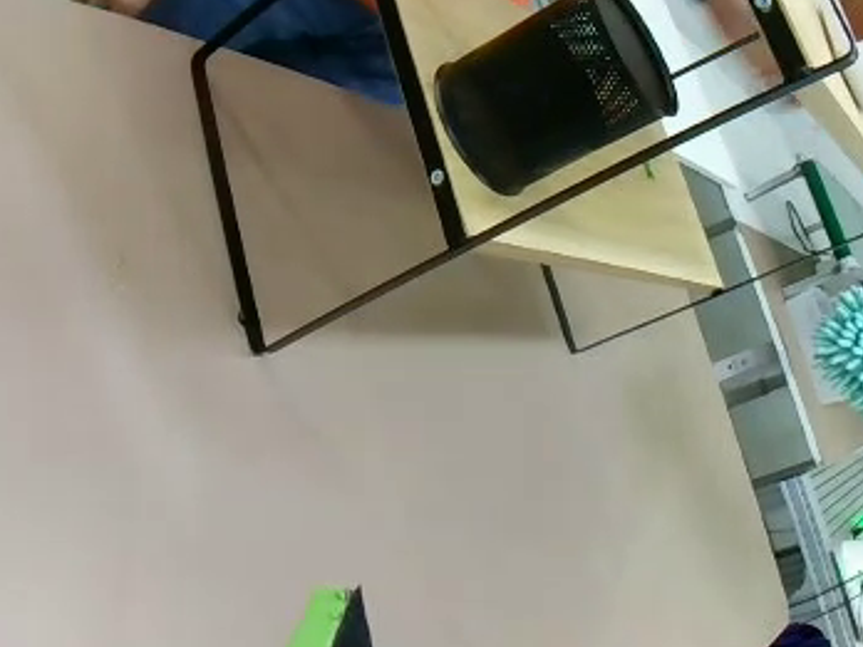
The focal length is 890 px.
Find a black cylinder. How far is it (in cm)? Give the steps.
Pixel: (571, 80)
Endpoints: (453, 138), (651, 36)
Size in pixels = sqrt((651 - 453)**2 + (138 - 36)**2) = 223 px
True size ~ 10.8 cm
Distance = focal length * true size / size in pixels = 890 * 10.8 / 223 = 43.1 cm
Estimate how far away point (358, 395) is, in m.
0.633
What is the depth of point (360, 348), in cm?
65.9
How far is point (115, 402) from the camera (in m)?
0.441
